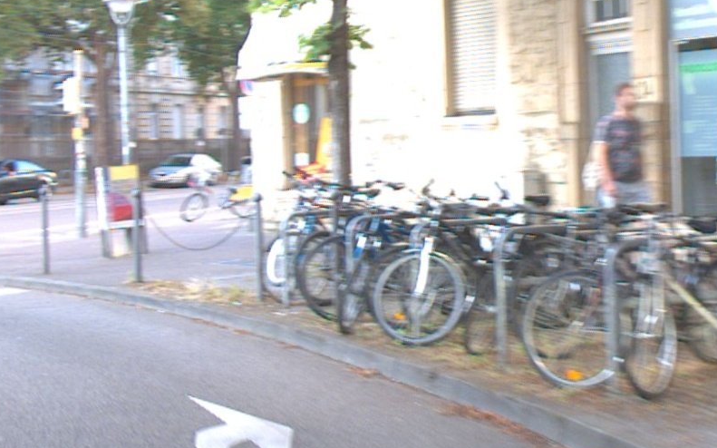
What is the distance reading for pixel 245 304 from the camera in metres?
14.5

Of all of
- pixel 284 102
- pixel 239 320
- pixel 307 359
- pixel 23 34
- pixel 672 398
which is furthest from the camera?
pixel 23 34

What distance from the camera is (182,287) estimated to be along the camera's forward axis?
53.1 feet

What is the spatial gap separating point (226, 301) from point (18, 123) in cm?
6203

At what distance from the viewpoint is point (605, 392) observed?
862cm

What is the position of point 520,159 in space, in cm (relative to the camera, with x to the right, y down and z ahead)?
(211, -80, 1899)

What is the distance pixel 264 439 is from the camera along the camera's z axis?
8307 mm

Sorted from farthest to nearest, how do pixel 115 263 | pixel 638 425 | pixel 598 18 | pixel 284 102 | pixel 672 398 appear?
pixel 284 102
pixel 115 263
pixel 598 18
pixel 672 398
pixel 638 425

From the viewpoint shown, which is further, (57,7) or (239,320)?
(57,7)

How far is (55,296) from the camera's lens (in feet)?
56.0

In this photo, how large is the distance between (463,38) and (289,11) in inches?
109

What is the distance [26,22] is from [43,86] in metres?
17.0

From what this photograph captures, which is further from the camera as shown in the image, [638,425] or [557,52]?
[557,52]

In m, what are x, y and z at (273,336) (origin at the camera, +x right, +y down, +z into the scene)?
(-0.73, 0.92, 12.90)

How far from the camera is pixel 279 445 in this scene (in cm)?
806

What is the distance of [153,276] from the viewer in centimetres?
1803

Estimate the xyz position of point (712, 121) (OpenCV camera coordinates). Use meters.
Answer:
(4.00, -1.10, 16.23)

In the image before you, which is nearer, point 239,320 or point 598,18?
point 239,320

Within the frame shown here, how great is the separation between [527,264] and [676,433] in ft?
8.80

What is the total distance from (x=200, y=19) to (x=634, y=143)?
53.4m

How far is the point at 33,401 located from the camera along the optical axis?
987 centimetres

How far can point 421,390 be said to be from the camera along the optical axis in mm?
9804

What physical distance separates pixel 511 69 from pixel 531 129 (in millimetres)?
865
